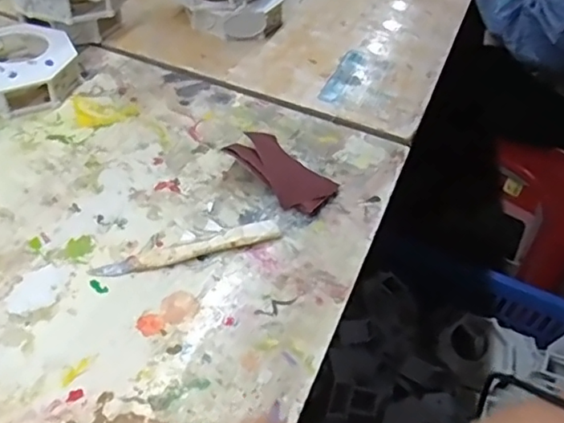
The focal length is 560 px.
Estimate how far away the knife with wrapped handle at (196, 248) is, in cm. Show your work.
Endpoints: (90, 273), (280, 227)
True size ≈ 15.4 cm
Apparent size = sqrt((280 - 90)^2 + (273 - 227)^2) = 195 px
Depth = focal length * true size / apparent size = 560 * 15.4 / 195 = 44.2 cm
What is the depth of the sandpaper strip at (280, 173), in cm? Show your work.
Endpoints: (227, 146), (316, 213)
True size ≈ 10.1 cm
Apparent size = sqrt((316 - 227)^2 + (213 - 146)^2) = 111 px
Depth = focal length * true size / apparent size = 560 * 10.1 / 111 = 51.0 cm
